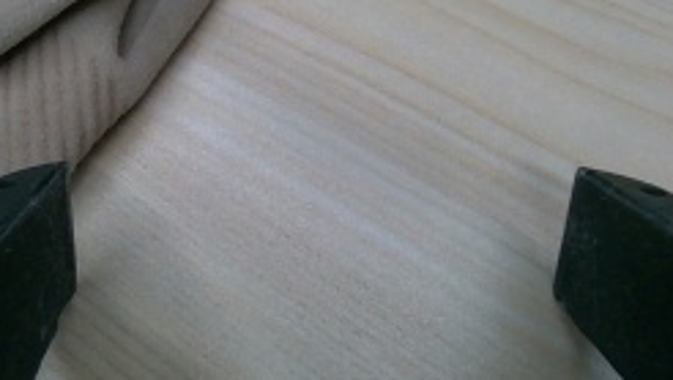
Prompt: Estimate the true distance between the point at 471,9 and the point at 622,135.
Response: 1.6 inches

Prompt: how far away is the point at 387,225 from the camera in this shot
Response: 4.4 inches

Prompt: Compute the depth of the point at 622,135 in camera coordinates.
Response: 5.0 inches

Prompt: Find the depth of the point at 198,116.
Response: 4.6 inches

